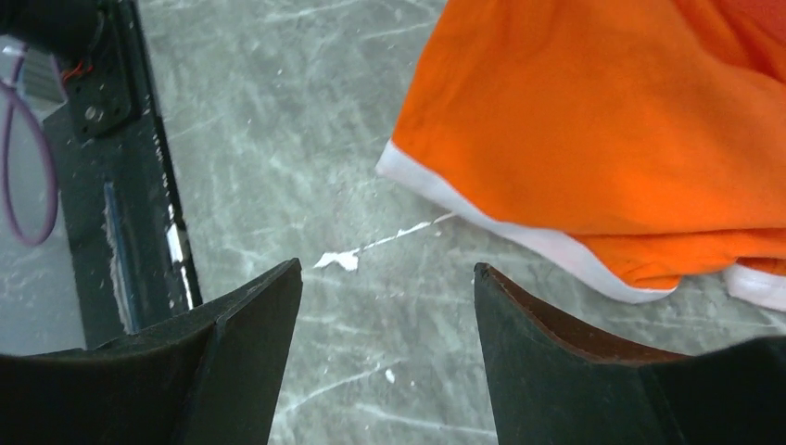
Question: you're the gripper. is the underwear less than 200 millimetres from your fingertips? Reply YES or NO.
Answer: YES

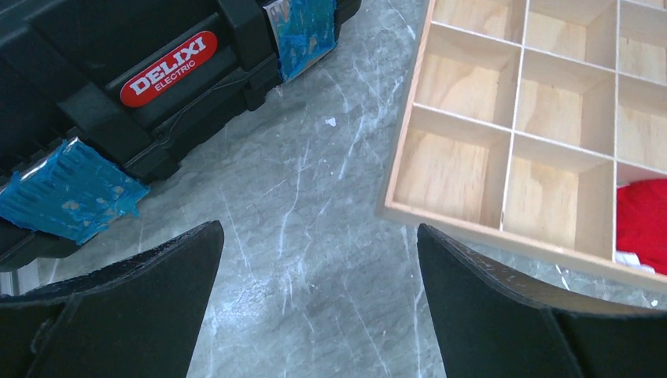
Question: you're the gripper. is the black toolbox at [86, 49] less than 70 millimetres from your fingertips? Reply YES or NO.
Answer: NO

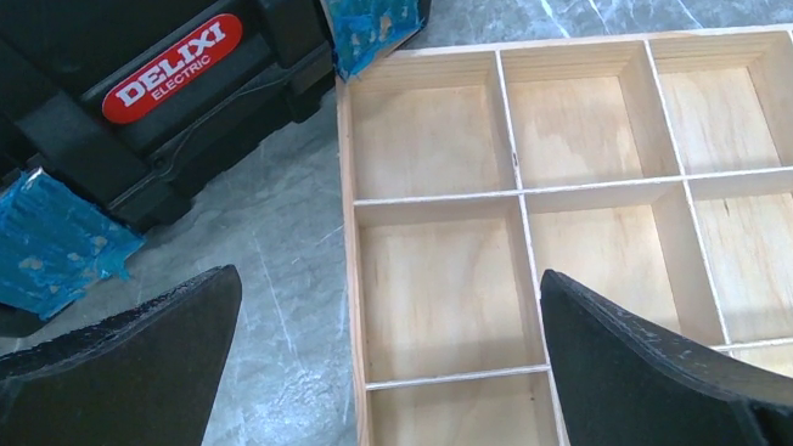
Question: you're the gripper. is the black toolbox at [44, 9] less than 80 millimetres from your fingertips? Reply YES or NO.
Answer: NO

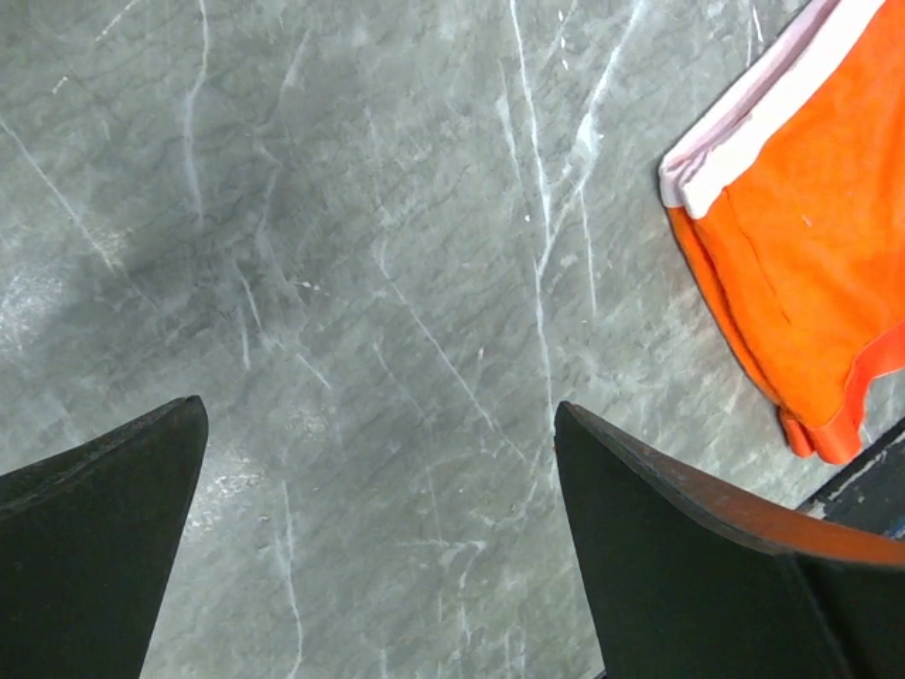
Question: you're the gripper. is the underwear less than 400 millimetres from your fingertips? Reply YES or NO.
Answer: YES

